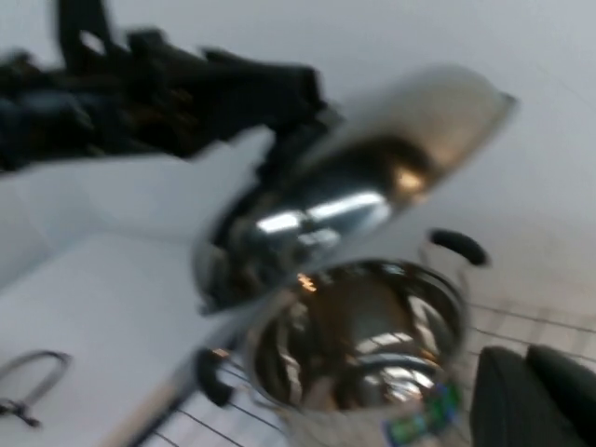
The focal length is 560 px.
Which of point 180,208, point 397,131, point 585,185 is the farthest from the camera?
point 180,208

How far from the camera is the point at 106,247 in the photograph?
3.910ft

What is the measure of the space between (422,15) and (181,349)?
21.46 inches

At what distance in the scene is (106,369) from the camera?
2.710 ft

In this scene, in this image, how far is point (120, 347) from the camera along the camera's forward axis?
0.864m

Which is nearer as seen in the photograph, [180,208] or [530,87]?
[530,87]

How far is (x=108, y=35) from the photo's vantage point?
1.007 feet

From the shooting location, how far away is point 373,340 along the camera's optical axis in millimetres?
666

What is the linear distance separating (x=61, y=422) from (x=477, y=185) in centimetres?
61.2

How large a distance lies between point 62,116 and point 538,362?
0.263m

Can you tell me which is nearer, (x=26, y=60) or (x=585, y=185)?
(x=26, y=60)

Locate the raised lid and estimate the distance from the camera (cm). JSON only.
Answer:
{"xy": [372, 178], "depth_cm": 26.4}

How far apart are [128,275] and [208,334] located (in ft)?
0.997

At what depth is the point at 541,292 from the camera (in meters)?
0.689

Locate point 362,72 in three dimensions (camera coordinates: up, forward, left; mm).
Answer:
(191, 660, -77)

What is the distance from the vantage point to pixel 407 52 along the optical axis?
24.13 inches

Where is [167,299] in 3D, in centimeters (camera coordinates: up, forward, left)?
(-10.7, 94.7, 21.6)

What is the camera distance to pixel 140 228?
46.48 inches
